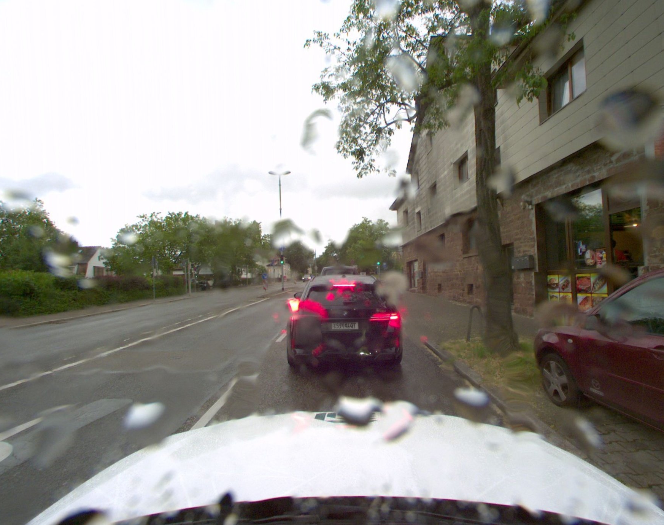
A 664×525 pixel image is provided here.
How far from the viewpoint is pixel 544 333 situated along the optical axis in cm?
387

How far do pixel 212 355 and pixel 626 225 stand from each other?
933 cm

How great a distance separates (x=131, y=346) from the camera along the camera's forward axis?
8230mm

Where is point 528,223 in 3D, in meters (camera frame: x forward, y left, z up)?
(10.01, -5.39, 1.05)

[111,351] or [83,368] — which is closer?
[83,368]

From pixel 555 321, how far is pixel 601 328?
840mm

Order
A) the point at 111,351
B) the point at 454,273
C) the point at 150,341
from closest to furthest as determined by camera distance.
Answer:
the point at 111,351, the point at 150,341, the point at 454,273

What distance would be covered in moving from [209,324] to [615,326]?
35.0 ft

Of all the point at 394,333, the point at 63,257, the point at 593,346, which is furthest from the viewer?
the point at 63,257

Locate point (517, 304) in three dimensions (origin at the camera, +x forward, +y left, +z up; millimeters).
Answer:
(10529, -5375, -1211)

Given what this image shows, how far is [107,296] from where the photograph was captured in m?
23.4

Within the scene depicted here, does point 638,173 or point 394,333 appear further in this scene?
point 638,173

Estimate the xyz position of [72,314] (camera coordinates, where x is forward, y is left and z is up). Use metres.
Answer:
(18.28, 12.68, -2.53)

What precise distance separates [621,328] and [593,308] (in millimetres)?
347

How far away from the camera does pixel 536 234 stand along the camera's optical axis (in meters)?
9.67

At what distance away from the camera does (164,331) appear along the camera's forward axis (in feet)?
33.0

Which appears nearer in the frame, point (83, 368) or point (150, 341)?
point (83, 368)

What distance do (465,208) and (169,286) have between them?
26885mm

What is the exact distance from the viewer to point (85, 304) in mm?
21324

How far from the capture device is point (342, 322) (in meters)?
5.40

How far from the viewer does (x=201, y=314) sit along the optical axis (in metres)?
14.3

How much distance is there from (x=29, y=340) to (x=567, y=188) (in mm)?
14096

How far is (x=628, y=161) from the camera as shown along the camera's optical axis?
6.64m
